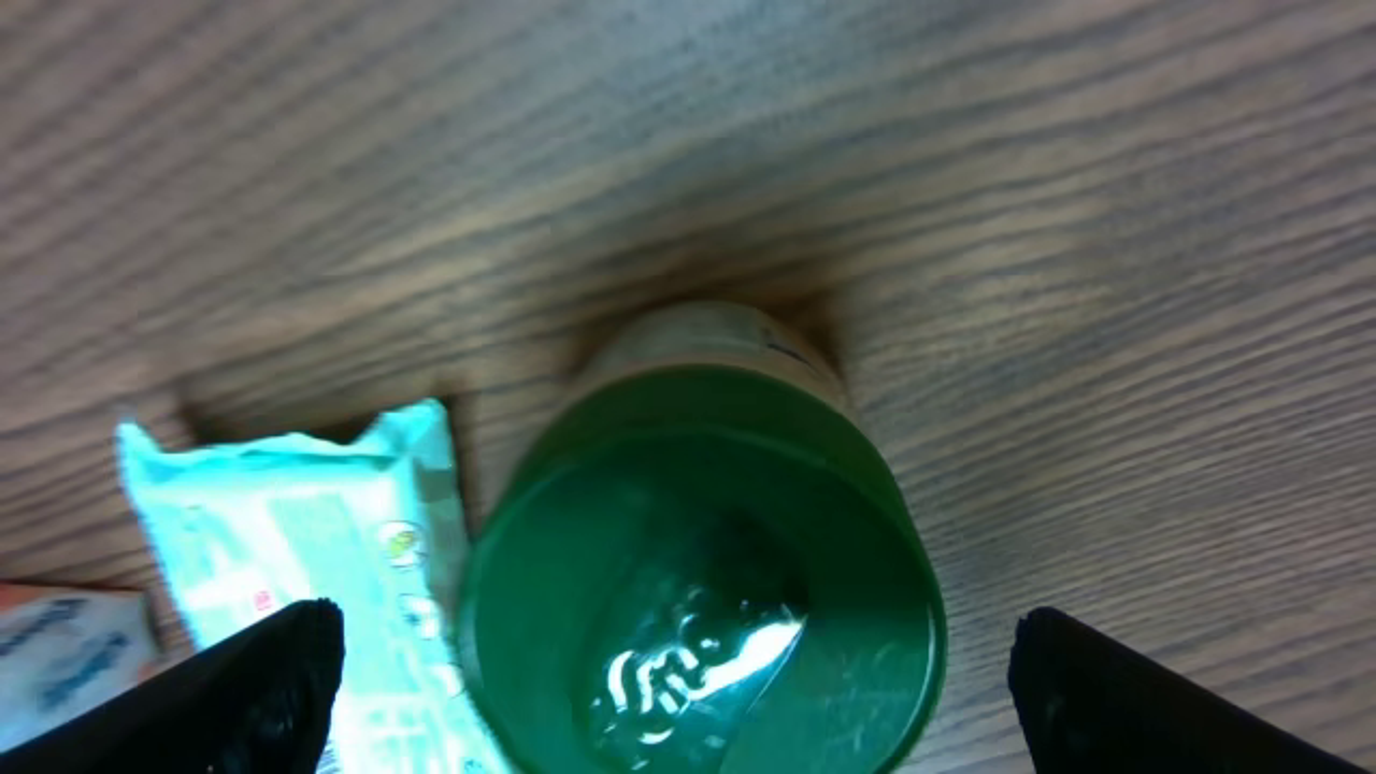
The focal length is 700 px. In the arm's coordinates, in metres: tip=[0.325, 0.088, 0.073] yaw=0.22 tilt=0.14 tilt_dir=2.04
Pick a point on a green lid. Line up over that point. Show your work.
Green lid: at (704, 620)
Going straight down, the gripper lands at: (680, 640)
Gap right in the image ~ 0.003 m
Gap up in the image ~ 0.005 m
Image right, in the arm's axes = (cos(yaw), sin(yaw)) = (cos(0.22), sin(0.22)) = (0.976, 0.218)
Image up, in the arm's axes = (-sin(yaw), cos(yaw)) = (-0.218, 0.976)
Move = gap right * image right + gap up * image up = 0.003 * (0.976, 0.218) + 0.005 * (-0.218, 0.976) = (0.002, 0.006) m
New position = tip + move = (0.325, 0.088) + (0.002, 0.006) = (0.327, 0.094) m
Distance to move = sqrt(0.002**2 + 0.006**2) = 0.006 m
Already lined up (within 0.02 m)? 0.006 < 0.02, so yes
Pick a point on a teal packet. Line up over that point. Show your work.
Teal packet: at (293, 517)
Going straight down, the gripper lands at: (680, 640)
Gap right in the image ~ -0.088 m
Gap up in the image ~ -0.012 m (measured in the arm's xy plane; from this camera angle, the point appears above the landing spot)
Image right, in the arm's axes = (cos(yaw), sin(yaw)) = (cos(0.22), sin(0.22)) = (0.976, 0.218)
Image up, in the arm's axes = (-sin(yaw), cos(yaw)) = (-0.218, 0.976)
Move = gap right * image right + gap up * image up = -0.088 * (0.976, 0.218) + (-0.012) * (-0.218, 0.976) = (-0.083, -0.031) m
New position = tip + move = (0.325, 0.088) + (-0.083, -0.031) = (0.242, 0.057) m
Distance to move = sqrt((-0.083)**2 + (-0.031)**2) = 0.089 m
Already lined up (within 0.02 m)? 0.089 >= 0.02, so no
